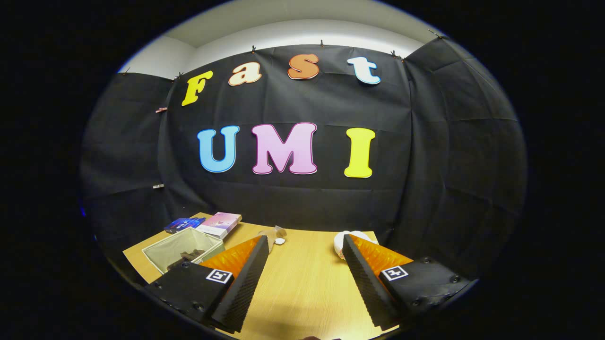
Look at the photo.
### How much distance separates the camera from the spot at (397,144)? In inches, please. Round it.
approximately 31 in

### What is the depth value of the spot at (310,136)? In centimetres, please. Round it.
approximately 80 cm

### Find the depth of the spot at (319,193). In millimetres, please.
approximately 845 mm

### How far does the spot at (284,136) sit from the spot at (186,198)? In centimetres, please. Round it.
approximately 97 cm

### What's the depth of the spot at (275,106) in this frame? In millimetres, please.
approximately 769 mm

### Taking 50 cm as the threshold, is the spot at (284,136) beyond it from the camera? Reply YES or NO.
YES

